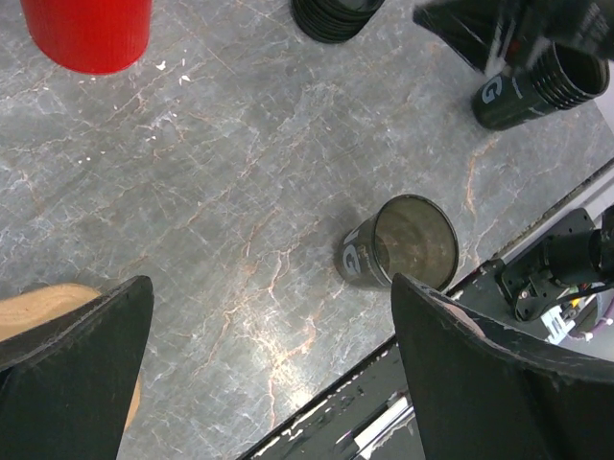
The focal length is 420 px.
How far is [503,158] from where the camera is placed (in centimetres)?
56.5

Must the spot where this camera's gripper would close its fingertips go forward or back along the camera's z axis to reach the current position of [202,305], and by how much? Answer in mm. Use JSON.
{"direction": "forward", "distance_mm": 216}

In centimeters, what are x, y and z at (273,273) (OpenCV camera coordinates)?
(-3.3, 4.2, 39.9)

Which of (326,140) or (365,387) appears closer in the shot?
(365,387)

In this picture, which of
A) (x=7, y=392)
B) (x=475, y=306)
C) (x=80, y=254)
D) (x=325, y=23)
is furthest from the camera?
(x=475, y=306)

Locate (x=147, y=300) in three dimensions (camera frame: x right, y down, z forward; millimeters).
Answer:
(-55, 24, 138)

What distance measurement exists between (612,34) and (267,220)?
0.932ft

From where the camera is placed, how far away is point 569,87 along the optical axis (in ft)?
1.500

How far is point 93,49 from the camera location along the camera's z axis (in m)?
0.332

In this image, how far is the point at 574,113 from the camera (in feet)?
2.137

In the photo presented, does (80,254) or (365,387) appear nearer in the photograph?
(80,254)

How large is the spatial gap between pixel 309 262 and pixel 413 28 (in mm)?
347

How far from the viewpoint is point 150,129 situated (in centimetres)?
37.6

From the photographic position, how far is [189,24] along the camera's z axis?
1.360ft

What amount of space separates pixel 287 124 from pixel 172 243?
17.6cm

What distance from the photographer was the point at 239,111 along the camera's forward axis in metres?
0.418

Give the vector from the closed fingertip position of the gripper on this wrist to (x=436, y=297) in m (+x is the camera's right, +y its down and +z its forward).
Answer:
(0.049, 0.000, -0.030)

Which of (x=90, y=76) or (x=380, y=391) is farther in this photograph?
(x=380, y=391)

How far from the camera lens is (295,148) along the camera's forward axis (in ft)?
1.433

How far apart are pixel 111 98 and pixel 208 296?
0.203m

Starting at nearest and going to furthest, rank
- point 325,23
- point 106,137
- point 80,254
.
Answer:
1. point 80,254
2. point 106,137
3. point 325,23

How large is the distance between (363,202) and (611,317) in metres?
0.390

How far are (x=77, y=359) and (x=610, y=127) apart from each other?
0.853 m

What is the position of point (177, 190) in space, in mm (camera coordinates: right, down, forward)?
(-121, -37, 375)

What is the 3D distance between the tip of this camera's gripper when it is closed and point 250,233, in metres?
0.252

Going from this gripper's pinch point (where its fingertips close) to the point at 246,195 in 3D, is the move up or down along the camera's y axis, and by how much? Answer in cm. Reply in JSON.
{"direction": "up", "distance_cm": 5.3}

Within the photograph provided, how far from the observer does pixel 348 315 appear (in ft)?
1.389
